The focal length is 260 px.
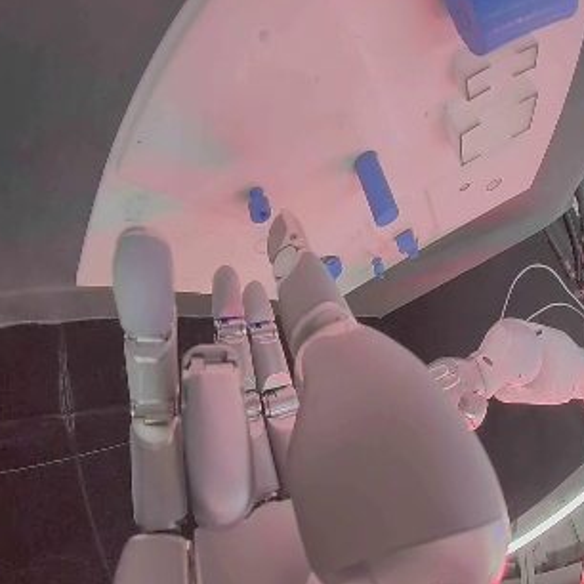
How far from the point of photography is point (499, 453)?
2.476 feet

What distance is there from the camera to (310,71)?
11.4cm

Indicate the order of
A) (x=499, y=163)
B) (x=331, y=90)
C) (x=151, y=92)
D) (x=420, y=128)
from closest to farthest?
1. (x=151, y=92)
2. (x=331, y=90)
3. (x=420, y=128)
4. (x=499, y=163)

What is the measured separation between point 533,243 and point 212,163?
0.862 m

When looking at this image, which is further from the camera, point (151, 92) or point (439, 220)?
point (439, 220)

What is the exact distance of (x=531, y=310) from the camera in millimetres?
558

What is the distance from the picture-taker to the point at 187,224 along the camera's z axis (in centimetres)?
18.3

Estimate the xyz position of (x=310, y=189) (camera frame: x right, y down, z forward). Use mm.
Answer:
(13, -62, 192)

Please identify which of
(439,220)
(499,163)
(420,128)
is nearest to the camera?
(420,128)

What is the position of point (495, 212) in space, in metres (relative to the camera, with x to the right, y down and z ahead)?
(0.313, -0.114, 0.324)

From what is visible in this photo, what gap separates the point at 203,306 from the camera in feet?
1.021

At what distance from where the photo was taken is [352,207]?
0.228 m

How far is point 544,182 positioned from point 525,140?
18.1 centimetres

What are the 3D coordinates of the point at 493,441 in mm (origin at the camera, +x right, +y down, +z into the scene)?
(827, 475, 772)

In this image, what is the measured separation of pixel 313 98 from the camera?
0.420 feet

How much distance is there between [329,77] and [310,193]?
0.083 m

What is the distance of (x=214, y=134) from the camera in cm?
12.9

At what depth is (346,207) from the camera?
0.226 m

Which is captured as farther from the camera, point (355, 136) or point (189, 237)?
point (189, 237)

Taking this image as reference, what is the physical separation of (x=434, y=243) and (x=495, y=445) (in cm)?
91.8

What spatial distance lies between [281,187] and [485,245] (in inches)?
20.59

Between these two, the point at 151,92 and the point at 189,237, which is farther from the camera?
the point at 189,237

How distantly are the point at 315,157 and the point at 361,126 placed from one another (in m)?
0.034
